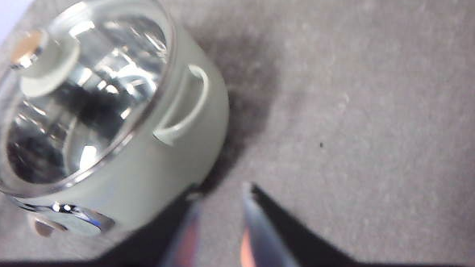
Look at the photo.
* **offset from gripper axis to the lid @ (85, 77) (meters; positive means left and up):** [0.166, -0.038]
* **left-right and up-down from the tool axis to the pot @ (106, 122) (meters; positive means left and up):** [0.151, -0.100]
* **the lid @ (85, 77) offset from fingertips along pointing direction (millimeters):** 314
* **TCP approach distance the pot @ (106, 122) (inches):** 12.9
